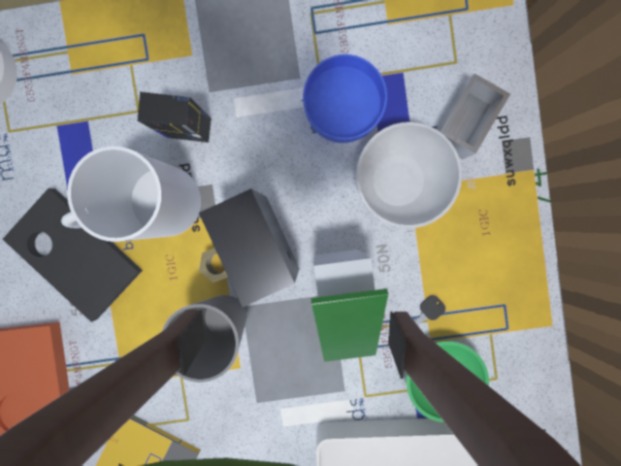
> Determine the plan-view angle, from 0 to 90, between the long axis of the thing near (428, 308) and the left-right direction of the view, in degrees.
42 degrees
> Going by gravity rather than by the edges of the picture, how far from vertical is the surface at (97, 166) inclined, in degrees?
0 degrees
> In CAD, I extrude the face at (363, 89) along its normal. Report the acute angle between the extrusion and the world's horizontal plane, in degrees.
90 degrees
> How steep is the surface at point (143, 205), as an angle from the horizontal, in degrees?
0 degrees
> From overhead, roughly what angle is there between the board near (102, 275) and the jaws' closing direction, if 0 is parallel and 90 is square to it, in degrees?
43 degrees
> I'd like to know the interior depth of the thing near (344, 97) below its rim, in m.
0.021 m
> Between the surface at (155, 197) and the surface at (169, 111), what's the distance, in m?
0.116 m
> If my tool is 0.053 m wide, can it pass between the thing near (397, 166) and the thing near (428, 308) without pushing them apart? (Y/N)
Y
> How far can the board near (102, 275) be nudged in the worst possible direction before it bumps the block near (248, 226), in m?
0.127 m
